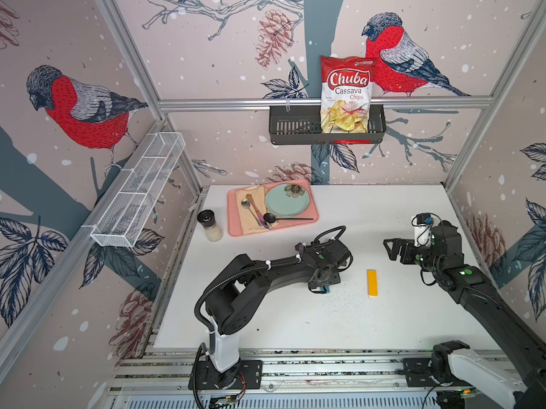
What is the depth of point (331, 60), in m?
0.841
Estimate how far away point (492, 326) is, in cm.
49.5
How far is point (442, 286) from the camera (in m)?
0.595
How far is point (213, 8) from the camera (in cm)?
75.4
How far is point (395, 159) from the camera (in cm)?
117.1
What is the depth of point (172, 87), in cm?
92.0
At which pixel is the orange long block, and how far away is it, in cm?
(373, 277), 94.2 cm
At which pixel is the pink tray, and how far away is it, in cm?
(311, 213), 112.1 cm
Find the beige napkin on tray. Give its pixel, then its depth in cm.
(250, 225), 107.7 cm
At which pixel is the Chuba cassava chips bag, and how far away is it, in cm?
(346, 81), 83.9 cm
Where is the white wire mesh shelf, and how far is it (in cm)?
(119, 223), 70.9 cm
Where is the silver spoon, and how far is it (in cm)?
(245, 203), 114.3 cm
